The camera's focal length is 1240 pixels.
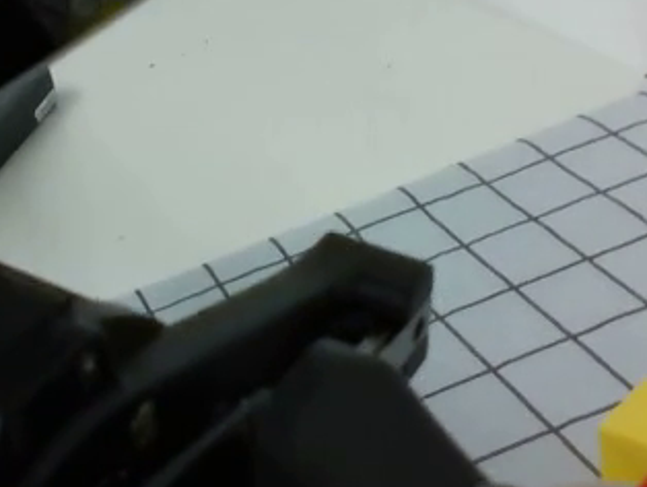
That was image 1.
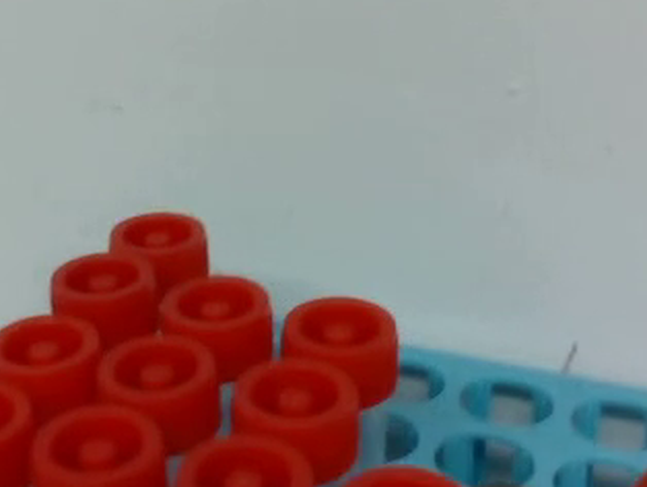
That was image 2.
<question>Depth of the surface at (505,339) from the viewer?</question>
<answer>386 mm.</answer>
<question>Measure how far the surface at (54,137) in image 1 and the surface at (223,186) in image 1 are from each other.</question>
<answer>156 mm.</answer>
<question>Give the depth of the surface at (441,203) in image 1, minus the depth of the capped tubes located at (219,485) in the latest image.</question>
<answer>400 mm.</answer>
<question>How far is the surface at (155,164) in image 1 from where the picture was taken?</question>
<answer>758 mm.</answer>
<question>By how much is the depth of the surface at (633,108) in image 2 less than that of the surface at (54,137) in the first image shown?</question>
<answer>465 mm.</answer>
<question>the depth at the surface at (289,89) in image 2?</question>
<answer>373 mm.</answer>
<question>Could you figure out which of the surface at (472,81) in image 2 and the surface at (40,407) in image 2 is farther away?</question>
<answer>The surface at (472,81) in image 2.</answer>
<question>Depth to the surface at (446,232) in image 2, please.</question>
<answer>378 mm.</answer>
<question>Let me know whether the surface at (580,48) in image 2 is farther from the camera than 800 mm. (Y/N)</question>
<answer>N.</answer>
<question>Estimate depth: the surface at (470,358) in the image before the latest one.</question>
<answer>543 mm.</answer>
